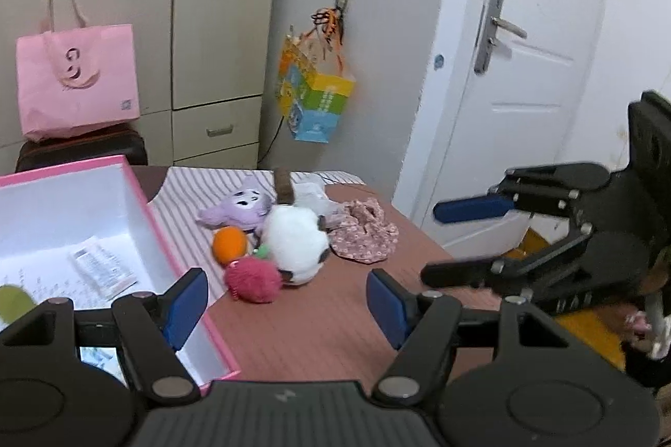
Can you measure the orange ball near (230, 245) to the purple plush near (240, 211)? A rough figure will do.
65 mm

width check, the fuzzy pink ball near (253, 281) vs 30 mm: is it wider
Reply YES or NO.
YES

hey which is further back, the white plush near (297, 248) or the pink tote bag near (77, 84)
the pink tote bag

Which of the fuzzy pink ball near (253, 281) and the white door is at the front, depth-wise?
the fuzzy pink ball

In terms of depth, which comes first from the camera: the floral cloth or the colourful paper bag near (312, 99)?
the floral cloth

